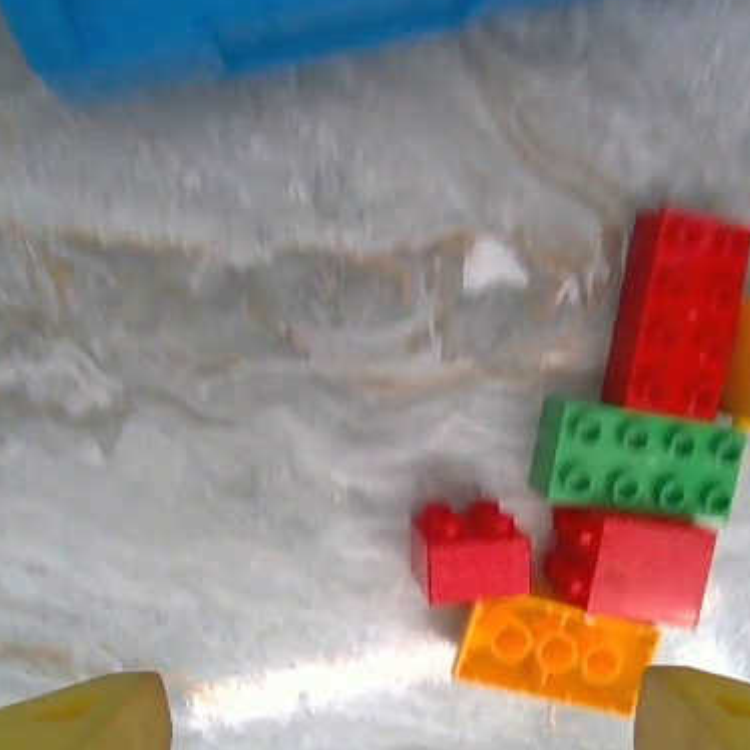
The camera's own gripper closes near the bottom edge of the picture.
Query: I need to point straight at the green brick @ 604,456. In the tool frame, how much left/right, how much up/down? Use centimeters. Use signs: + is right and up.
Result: [6.5, -4.6]
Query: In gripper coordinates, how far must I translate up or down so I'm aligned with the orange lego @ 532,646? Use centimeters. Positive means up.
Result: -10.5
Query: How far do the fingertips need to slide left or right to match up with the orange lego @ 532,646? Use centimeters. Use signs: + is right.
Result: 4.4
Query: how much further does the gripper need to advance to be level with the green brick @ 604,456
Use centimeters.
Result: 15.1
